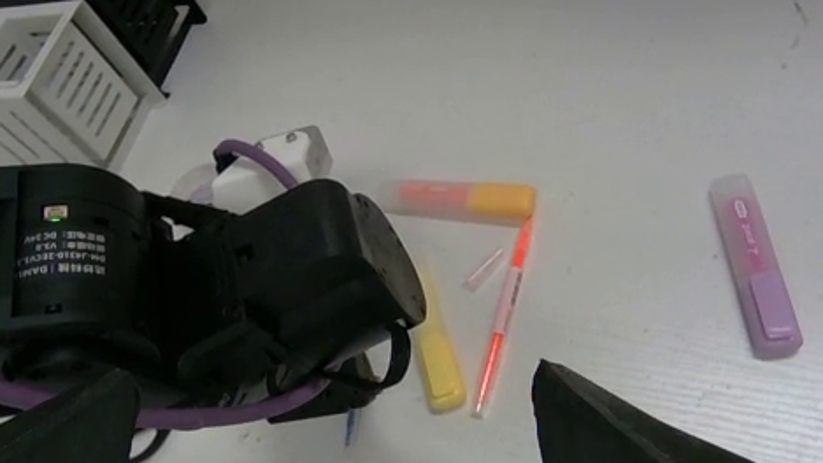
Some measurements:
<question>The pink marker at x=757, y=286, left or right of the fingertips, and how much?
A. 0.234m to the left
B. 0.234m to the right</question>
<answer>B</answer>
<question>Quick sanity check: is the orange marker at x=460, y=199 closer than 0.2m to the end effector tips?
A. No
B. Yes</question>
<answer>A</answer>
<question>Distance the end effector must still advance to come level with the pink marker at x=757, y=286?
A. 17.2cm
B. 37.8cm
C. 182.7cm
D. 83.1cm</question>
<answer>A</answer>
